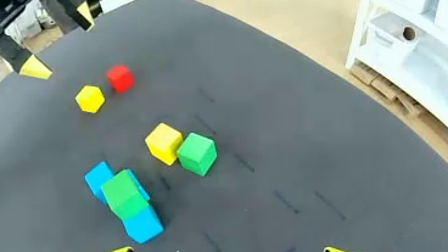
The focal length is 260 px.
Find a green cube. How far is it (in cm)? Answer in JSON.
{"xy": [196, 152], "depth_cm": 26.3}
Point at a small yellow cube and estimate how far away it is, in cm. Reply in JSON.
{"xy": [90, 100], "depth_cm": 33.8}
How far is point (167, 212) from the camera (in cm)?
26.0
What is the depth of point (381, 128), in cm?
30.6
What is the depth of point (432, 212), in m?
0.237
